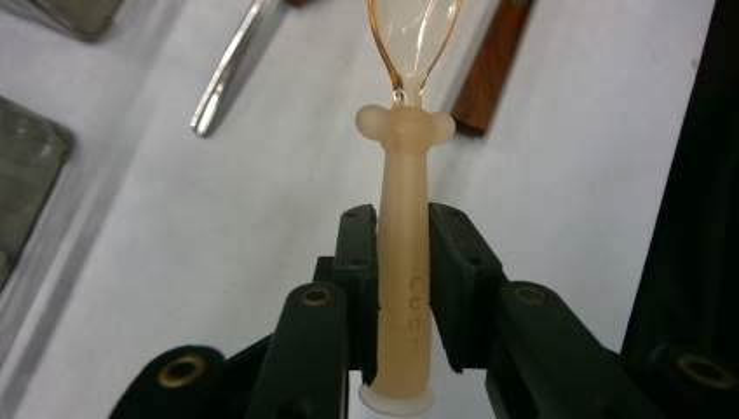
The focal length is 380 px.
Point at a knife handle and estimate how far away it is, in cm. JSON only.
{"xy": [473, 110], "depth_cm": 15.1}
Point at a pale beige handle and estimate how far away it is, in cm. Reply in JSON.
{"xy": [406, 128], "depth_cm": 8.4}
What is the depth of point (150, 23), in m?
0.17
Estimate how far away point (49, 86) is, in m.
0.17
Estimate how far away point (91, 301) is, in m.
0.15
